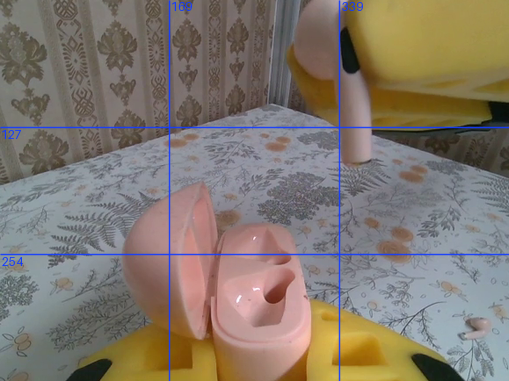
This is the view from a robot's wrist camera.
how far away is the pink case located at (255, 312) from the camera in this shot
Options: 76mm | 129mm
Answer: 76mm
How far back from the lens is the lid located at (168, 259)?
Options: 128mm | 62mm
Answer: 62mm
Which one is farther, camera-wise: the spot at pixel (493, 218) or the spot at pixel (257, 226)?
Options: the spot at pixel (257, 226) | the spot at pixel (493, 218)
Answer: the spot at pixel (493, 218)
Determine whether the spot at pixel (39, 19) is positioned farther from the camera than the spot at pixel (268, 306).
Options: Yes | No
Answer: Yes
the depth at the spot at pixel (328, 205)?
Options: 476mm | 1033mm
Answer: 476mm
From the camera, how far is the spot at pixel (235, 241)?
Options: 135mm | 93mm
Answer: 93mm
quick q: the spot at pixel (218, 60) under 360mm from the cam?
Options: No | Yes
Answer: No
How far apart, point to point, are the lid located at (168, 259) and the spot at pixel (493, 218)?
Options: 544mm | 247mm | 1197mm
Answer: 544mm
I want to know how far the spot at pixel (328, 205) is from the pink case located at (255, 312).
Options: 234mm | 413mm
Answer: 413mm
